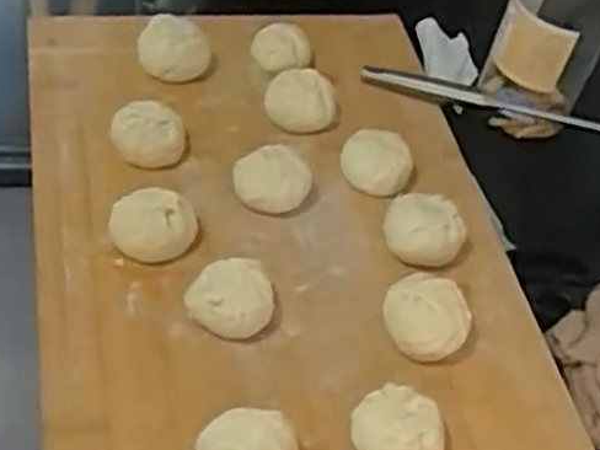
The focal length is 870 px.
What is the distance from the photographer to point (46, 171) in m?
0.749

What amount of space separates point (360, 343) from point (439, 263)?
0.328 ft

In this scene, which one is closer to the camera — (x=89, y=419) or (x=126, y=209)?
(x=89, y=419)

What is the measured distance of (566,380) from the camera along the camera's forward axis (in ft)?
2.270

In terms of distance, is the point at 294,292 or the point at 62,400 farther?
the point at 294,292

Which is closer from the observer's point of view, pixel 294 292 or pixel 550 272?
pixel 294 292

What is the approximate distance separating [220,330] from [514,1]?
446mm

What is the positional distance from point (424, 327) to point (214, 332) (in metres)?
0.160

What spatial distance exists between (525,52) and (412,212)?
221 mm

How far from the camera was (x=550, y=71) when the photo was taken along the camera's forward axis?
2.762 feet

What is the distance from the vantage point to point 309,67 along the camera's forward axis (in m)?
0.854

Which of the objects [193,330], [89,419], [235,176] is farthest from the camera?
[235,176]

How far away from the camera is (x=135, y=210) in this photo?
0.693 meters

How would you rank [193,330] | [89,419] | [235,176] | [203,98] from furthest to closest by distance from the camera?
1. [203,98]
2. [235,176]
3. [193,330]
4. [89,419]

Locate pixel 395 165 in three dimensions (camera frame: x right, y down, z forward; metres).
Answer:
(0.082, -0.051, 0.759)

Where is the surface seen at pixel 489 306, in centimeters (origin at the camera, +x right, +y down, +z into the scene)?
(15.6, 6.8, 71.8)

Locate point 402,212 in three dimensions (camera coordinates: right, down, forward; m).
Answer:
(0.085, -0.010, 0.727)

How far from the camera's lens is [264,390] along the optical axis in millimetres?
629

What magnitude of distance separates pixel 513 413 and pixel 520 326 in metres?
0.086

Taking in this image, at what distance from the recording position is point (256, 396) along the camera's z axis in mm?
619

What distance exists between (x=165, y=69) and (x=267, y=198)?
7.83 inches

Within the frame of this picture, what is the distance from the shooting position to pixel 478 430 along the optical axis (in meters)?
0.639

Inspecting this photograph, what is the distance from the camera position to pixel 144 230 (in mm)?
690
